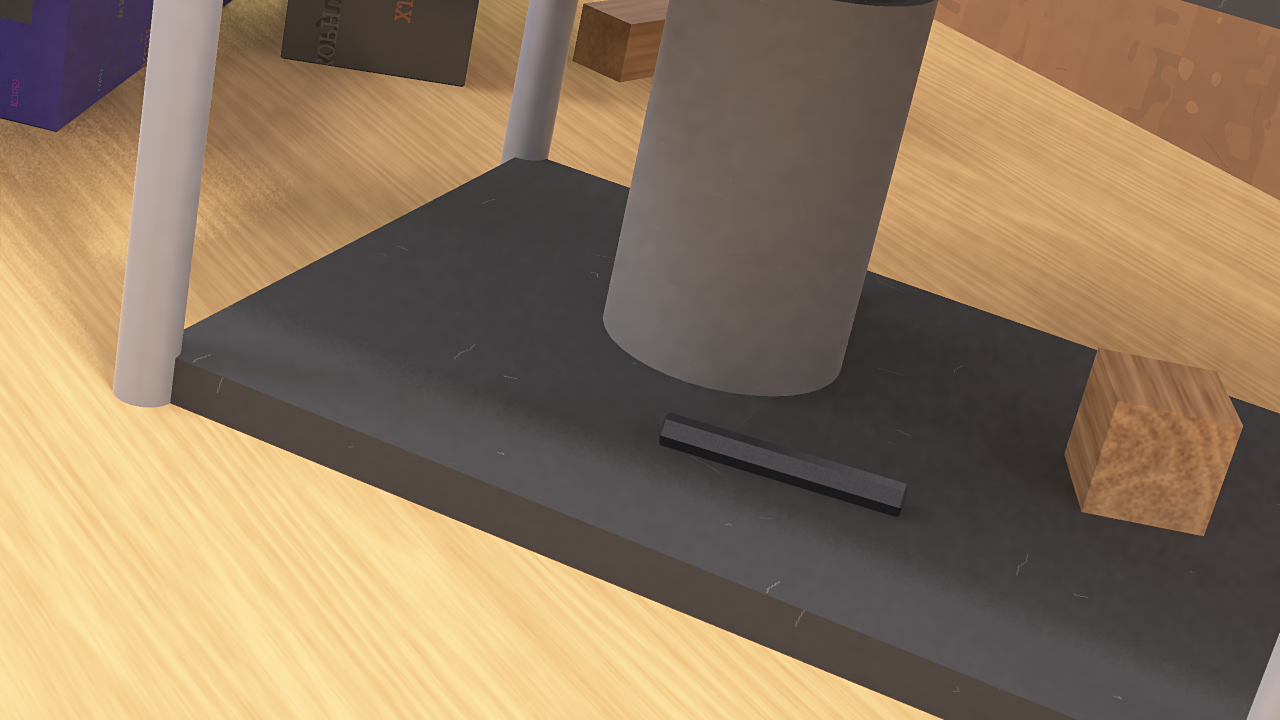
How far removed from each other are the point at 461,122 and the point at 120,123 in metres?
0.128

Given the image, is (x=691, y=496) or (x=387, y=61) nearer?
(x=691, y=496)

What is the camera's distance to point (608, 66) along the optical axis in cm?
86.7

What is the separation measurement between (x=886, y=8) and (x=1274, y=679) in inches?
7.87

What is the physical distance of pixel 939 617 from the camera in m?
0.501

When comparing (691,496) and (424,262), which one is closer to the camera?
(691,496)

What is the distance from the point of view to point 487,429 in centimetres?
54.2

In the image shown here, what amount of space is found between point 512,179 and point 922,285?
144 mm

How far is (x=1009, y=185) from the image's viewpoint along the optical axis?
0.845 metres

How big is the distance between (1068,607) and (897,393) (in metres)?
0.110

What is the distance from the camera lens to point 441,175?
732mm

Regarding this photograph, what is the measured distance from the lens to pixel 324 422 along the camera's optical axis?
53.1 cm

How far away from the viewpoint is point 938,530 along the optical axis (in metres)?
0.541

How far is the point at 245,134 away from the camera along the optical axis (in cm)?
73.0

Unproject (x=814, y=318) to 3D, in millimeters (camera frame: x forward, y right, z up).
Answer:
(587, 48, 11)

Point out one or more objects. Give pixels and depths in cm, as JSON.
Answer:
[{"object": "cube", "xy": [1152, 442], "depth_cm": 55.7}, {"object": "mug", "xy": [762, 187], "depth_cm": 56.4}]

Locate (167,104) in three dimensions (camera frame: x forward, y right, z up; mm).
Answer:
(510, -113, 61)

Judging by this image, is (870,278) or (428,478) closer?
(428,478)
